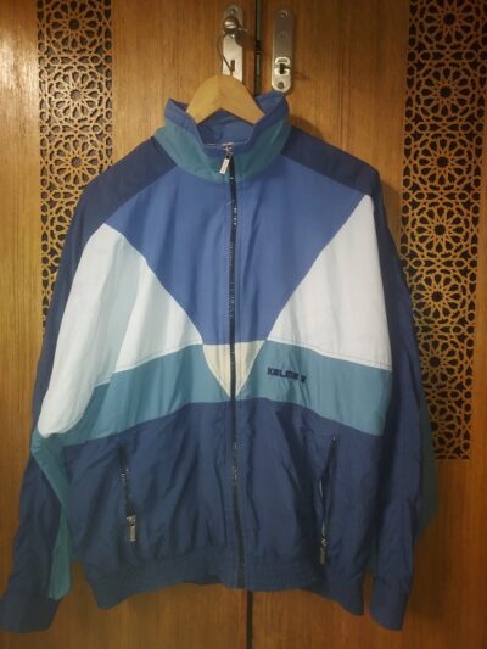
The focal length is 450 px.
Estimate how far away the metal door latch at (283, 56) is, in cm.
75.2
